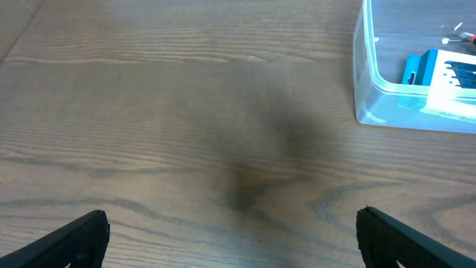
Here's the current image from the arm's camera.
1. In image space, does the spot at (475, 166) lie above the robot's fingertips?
Yes.
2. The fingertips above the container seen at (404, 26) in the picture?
No.
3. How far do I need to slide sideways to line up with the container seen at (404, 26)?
Compared with the fingertips, the container sits off to the side by 25.8 cm to the right.
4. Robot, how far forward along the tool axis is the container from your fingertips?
The approach-axis offset between the TCP and the container is 34.2 cm.
